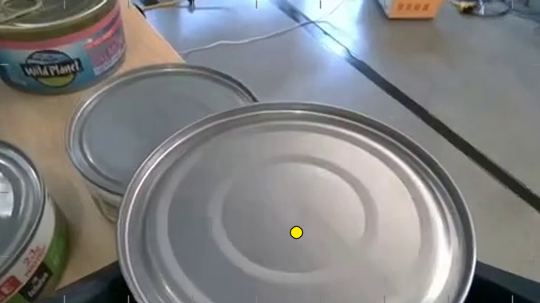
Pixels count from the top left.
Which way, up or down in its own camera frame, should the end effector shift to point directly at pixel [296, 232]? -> up
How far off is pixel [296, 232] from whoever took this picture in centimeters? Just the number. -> 9.6
